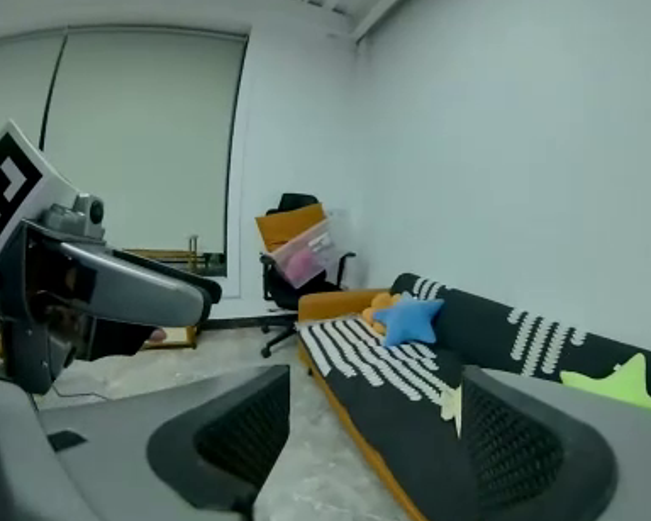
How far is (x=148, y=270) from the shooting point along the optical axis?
141 mm

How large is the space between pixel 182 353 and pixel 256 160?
58.52 inches

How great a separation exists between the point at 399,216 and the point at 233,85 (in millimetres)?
1743

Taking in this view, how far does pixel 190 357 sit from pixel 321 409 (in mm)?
942

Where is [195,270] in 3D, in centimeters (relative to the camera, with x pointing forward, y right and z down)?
(194.5, -100.9, 8.5)

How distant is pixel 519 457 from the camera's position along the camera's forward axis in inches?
1.88

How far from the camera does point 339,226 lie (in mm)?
1778

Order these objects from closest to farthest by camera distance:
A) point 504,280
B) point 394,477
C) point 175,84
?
point 394,477, point 504,280, point 175,84

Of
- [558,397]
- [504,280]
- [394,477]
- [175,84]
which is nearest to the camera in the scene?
[558,397]

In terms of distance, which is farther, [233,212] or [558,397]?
[233,212]

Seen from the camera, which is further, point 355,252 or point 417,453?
point 355,252

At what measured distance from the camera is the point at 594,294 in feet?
1.865

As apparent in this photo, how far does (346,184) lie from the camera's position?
6.997ft

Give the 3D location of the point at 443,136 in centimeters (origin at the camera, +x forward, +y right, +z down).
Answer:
(121.2, 63.0, -68.1)

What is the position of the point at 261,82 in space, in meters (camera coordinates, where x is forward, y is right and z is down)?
(1.827, -0.559, -1.426)

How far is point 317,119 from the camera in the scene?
1.996 metres

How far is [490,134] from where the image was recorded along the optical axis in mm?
935

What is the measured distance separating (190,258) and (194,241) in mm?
124

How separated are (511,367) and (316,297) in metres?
0.978

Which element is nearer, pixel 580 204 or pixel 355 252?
pixel 580 204

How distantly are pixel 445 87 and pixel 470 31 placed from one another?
1.152ft

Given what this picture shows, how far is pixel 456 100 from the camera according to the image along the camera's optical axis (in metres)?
1.098

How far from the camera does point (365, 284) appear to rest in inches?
80.27
